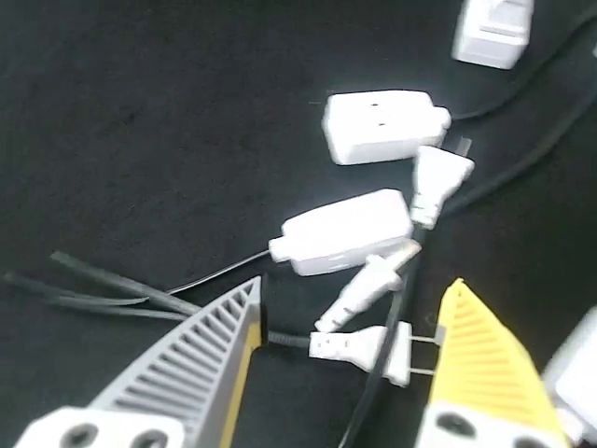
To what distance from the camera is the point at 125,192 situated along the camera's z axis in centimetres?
21.4

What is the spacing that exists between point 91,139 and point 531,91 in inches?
9.20

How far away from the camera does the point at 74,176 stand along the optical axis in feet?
0.718

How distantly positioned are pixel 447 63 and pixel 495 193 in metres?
0.080

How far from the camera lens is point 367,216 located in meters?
0.178

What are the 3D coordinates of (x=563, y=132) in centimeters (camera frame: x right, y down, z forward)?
(13.8, -4.4, 21.4)

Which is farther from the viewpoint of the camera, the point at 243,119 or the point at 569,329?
the point at 243,119

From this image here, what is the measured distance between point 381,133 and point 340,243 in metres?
0.057

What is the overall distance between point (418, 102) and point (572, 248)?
9.6 centimetres

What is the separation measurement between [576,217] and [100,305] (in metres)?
0.222

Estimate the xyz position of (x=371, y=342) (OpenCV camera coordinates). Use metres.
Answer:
(0.033, 0.048, 0.168)

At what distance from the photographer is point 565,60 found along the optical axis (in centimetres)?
23.1

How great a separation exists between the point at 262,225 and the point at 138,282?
6.3 centimetres

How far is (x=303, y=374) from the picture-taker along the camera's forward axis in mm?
177

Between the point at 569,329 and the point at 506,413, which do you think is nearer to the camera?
the point at 506,413

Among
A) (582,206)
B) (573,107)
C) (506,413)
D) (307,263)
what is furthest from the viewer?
(573,107)

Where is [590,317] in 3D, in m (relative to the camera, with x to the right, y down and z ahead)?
(0.124, 0.040, 0.175)

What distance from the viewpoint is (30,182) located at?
0.219 meters

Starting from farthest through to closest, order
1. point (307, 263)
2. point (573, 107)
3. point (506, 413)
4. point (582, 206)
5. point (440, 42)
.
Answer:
point (440, 42)
point (573, 107)
point (582, 206)
point (307, 263)
point (506, 413)

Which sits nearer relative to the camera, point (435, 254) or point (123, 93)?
point (435, 254)

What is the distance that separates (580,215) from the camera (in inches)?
7.76

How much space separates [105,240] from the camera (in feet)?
0.672

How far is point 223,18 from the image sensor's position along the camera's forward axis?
25.5cm
